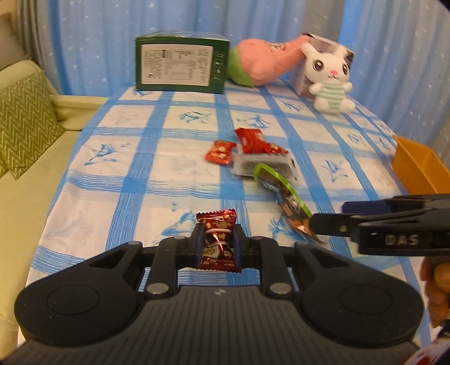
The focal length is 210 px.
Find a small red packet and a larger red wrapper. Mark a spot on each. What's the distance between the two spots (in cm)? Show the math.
Small red packet: pixel (221, 152), depth ≈ 28.2 cm
Larger red wrapper: pixel (253, 140), depth ≈ 29.7 cm
Difference in the image plane ≈ 5.0 cm
Depth difference = 29.7 - 28.2 = 1.5 cm
Total distance = √(difference in the image plane² + depth difference²) = √(5.0² + 1.5²) = 5.2 cm
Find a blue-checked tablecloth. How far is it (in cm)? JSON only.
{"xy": [141, 174], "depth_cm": 25.1}
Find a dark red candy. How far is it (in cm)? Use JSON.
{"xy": [218, 241], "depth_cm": 14.6}
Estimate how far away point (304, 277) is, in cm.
7.5
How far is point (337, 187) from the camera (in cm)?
28.2
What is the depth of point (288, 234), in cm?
21.7
